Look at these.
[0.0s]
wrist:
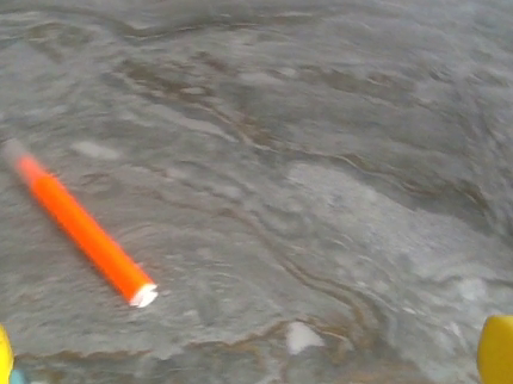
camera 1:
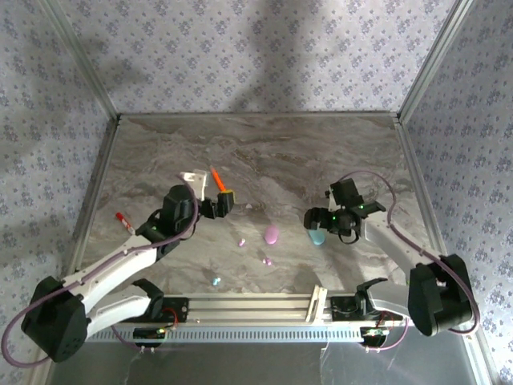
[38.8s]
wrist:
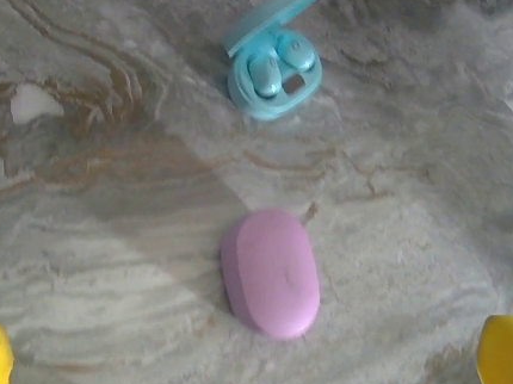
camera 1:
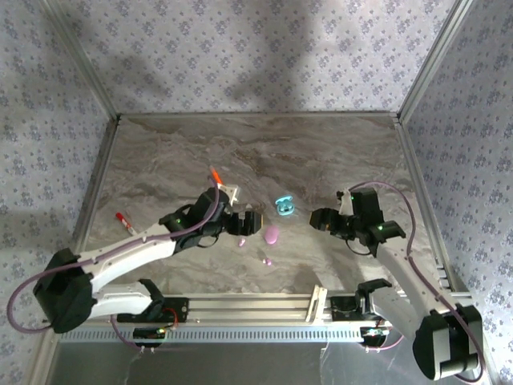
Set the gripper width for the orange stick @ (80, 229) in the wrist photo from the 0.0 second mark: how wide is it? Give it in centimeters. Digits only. 1.8
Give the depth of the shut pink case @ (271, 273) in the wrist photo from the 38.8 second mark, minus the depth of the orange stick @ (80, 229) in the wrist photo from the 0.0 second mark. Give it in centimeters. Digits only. -5.7
